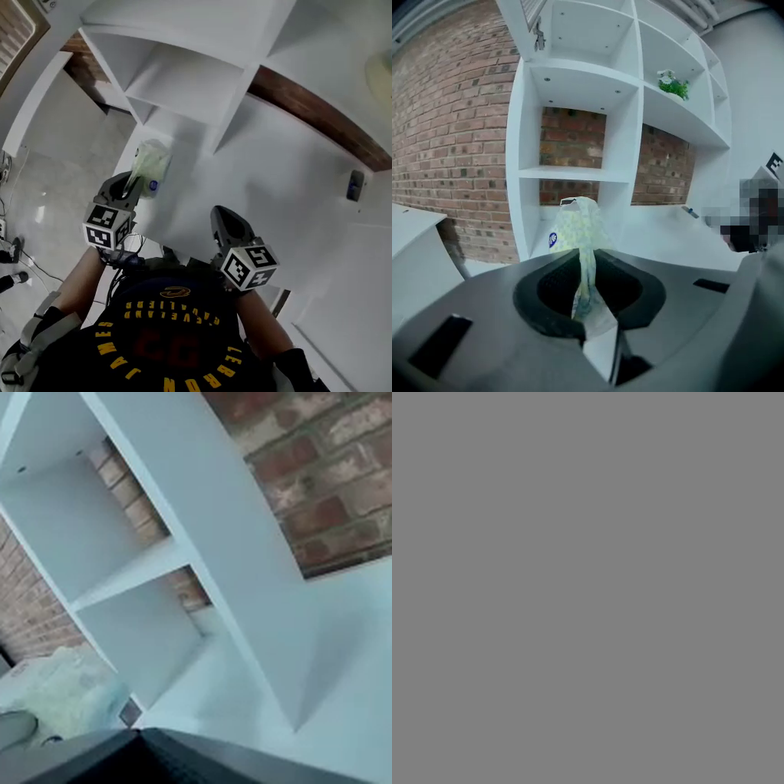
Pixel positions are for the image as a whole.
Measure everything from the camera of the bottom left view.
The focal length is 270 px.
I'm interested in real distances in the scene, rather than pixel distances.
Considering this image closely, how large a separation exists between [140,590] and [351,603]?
0.380 metres

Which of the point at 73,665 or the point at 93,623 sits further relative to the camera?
the point at 93,623

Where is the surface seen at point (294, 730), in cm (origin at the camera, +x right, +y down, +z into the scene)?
(12.6, 17.1, 31.2)

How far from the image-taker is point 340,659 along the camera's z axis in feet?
1.223

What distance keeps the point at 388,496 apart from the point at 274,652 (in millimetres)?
336

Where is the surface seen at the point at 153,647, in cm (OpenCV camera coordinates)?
(-8.2, 11.6, 52.5)

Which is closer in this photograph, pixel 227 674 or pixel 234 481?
pixel 234 481

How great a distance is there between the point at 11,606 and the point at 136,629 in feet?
4.219

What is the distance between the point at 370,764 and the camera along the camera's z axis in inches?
9.03

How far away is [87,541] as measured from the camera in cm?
46.8

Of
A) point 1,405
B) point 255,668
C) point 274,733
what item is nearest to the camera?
point 255,668

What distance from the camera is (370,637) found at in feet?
1.221

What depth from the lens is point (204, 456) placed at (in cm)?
30.7

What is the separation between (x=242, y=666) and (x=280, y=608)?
0.167 meters

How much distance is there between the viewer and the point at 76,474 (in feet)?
1.589

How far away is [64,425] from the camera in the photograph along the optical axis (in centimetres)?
33.6

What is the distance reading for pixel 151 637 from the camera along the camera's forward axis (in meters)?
0.529
